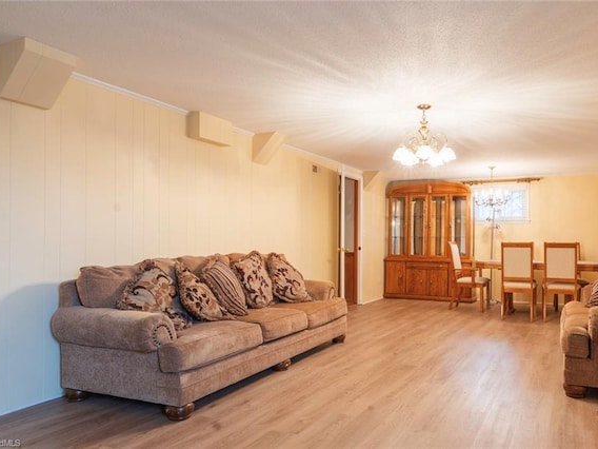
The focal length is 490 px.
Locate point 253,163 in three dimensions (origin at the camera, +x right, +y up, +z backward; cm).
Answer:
(-48, 64, -521)

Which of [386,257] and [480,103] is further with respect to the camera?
[386,257]

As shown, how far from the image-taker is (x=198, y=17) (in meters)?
2.49

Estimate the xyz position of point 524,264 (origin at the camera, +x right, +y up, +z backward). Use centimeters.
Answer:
(293, -51, -630)

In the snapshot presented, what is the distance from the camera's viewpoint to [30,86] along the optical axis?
300cm

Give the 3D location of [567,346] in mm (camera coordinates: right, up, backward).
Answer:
(1799, -813, -3236)

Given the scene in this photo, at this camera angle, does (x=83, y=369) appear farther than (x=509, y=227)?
No

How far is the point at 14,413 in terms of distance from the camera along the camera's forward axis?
298 centimetres

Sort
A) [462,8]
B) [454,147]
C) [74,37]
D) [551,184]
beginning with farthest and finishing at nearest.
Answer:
[551,184], [454,147], [74,37], [462,8]

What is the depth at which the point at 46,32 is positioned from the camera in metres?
2.73

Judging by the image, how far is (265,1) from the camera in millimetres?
2302

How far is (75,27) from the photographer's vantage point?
8.72 feet

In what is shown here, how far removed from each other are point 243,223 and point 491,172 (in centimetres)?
458

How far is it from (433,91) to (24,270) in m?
3.02

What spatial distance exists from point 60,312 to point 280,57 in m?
2.12

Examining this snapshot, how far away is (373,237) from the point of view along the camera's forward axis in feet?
26.8

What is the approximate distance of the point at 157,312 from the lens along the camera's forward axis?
3228 mm

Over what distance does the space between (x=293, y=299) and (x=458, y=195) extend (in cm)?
465

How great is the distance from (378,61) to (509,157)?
4.09 metres

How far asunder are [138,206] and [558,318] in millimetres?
5321

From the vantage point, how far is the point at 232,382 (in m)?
3.26

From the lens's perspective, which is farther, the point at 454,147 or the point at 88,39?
the point at 454,147

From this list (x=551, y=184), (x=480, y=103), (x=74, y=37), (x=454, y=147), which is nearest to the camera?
(x=74, y=37)
